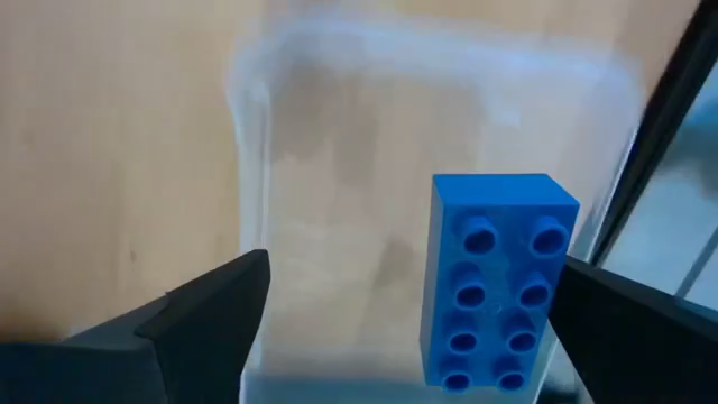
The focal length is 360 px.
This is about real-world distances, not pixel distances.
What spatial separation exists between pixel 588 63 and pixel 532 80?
0.128 ft

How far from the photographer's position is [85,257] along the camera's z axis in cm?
17.8

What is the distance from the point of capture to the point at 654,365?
6.5 cm

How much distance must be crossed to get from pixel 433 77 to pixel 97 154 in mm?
167

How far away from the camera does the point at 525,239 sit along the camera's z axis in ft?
0.267

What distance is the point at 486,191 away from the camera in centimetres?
8.4

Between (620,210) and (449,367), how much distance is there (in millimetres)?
236

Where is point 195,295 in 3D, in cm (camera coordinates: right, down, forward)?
(-3.4, 1.9, 7.4)

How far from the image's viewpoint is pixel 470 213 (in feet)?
0.261

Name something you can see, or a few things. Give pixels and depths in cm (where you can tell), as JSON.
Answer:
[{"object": "clear bin", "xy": [336, 146]}, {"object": "blue block", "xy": [500, 279], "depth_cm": 8.5}]

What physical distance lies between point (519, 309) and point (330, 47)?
14.2 cm

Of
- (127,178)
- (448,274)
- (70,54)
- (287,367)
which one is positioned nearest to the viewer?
(448,274)

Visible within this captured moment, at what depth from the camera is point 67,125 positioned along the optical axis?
6.15 inches

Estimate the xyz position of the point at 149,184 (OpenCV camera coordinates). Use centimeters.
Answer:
(-10.3, -1.0, 17.4)

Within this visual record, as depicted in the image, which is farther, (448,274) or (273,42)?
(273,42)

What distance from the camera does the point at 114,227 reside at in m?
0.176

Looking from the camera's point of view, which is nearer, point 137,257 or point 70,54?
point 70,54

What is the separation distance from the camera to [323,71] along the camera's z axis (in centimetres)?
17.6
